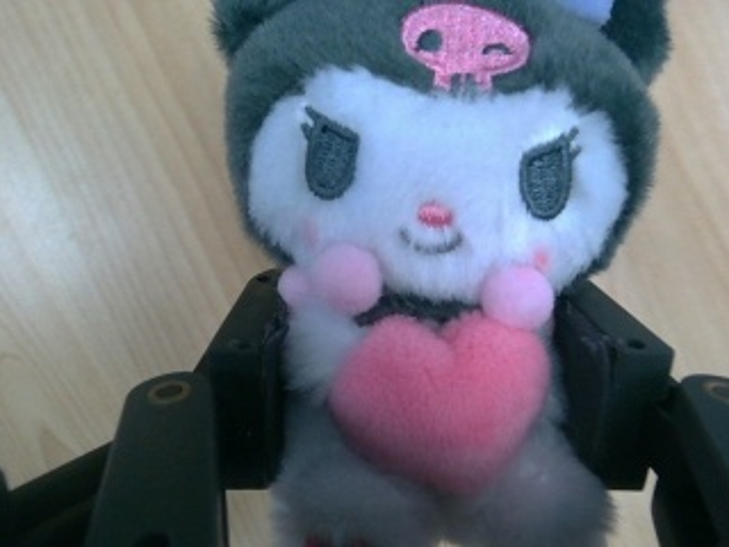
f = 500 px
> Ignore everything else; how wide is the pink heart in centimeters? No need to be exact.
3 centimetres
> Any idea how far the pink heart near [436, 397] is from the small plush toy near [443, 121] in centimeters? No need to be exact.
4 centimetres
> How far off is the pink heart from whoever took this picture in centimeters? No need to be exact.
7 centimetres
